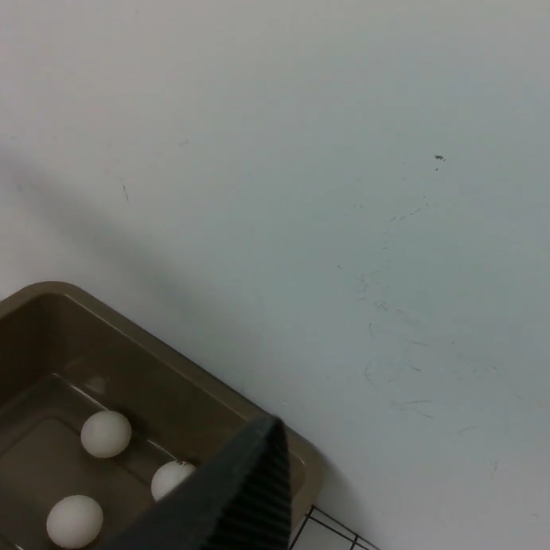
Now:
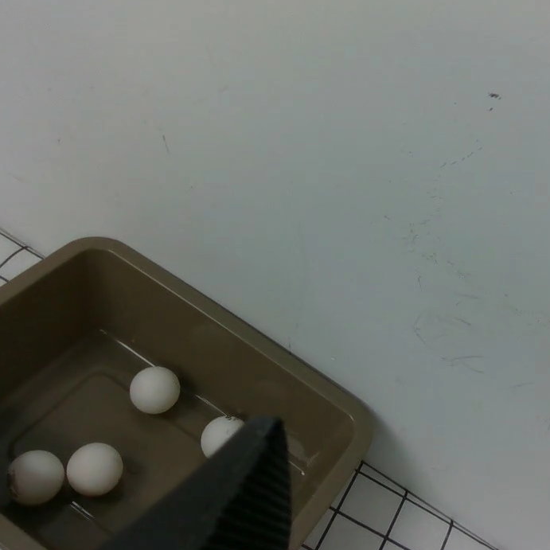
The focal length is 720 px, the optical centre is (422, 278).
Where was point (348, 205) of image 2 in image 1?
[303, 255]
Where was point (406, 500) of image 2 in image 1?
[356, 544]
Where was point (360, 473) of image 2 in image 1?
[310, 517]
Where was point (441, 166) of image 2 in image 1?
[391, 221]
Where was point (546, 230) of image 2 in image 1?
[488, 282]
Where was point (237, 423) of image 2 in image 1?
[188, 467]
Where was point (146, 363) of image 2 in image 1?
[99, 406]
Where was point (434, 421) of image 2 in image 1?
[383, 465]
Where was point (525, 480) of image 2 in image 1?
[472, 523]
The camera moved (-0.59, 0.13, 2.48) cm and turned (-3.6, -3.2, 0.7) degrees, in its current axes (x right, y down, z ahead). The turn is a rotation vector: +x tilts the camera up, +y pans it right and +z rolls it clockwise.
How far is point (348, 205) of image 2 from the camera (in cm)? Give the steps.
Same point in image 1: (303, 255)
Lens distortion: small
Without the rotation = (303, 255) rotated by (3.6, 3.2, -0.7) degrees = (343, 211)
Disparity in y = 211 − 205 = 6 px, too small to triangulate
Depth ≈ 46.7 cm
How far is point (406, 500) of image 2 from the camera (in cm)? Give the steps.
Same point in image 1: (356, 544)
Lens distortion: small
Without the rotation = (356, 544) rotated by (3.6, 3.2, -0.7) degrees = (400, 493)
Disparity in y = 493 − 500 = -7 px, too small to triangulate
Depth ≈ 64.2 cm
